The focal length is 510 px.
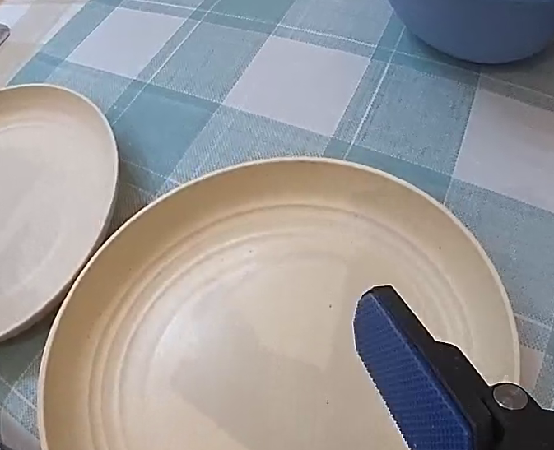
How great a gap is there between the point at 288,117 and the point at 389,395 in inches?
7.95

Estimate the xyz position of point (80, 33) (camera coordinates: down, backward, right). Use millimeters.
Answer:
(-149, -353, -151)

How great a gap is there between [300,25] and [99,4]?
0.177 meters

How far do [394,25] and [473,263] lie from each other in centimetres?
19.0

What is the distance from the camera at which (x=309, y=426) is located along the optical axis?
0.609 ft

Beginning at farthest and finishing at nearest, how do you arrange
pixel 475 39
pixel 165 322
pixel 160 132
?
pixel 160 132, pixel 475 39, pixel 165 322

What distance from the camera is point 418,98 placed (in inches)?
10.70

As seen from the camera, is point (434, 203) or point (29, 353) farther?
point (29, 353)

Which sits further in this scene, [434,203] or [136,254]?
[136,254]

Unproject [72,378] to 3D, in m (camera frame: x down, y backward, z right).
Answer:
(0.067, -0.195, -0.083)

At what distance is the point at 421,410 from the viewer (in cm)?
8.9

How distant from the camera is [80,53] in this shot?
0.339 metres

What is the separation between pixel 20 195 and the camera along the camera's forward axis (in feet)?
0.886

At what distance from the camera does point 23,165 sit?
0.282 m

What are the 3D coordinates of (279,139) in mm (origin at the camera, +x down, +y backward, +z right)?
(-46, -272, 2)

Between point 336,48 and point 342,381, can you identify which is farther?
point 336,48

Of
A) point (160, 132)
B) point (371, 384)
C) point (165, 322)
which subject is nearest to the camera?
point (371, 384)

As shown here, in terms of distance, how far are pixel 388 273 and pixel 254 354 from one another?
64 mm

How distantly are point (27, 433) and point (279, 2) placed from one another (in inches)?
12.28

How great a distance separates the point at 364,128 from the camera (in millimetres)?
267

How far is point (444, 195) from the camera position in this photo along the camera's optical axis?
23.9 cm

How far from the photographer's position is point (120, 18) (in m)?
0.355
